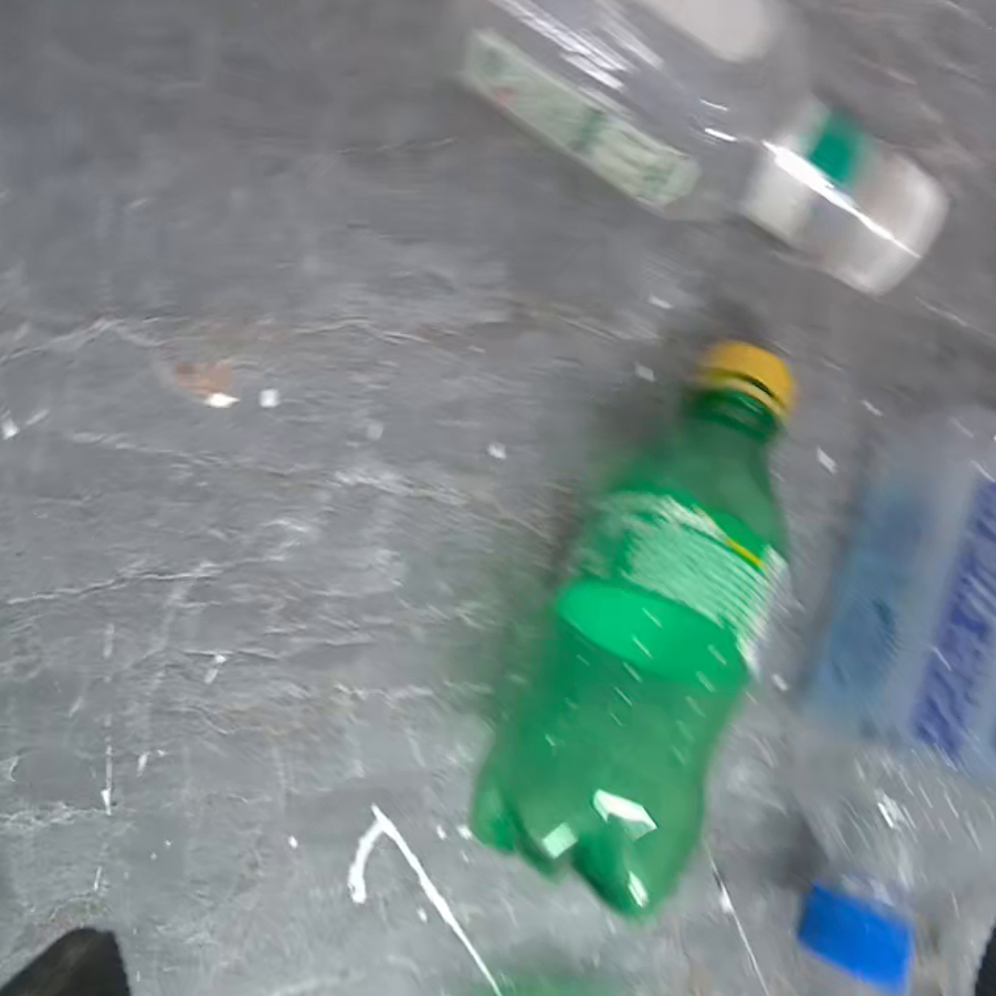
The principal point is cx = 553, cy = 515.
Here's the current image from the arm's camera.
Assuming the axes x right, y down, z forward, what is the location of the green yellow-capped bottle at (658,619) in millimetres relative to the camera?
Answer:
(26, 34, 232)
